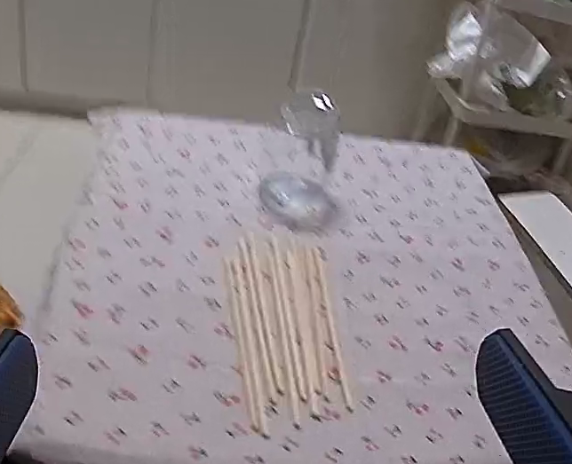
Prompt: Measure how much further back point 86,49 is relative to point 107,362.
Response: 0.88 m

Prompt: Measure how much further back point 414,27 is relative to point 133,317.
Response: 0.84 m

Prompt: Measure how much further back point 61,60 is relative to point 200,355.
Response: 0.86 m

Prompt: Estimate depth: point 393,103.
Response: 1.47 m

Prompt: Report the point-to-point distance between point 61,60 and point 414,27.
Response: 0.93 m

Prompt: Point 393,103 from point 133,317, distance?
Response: 1.17 m

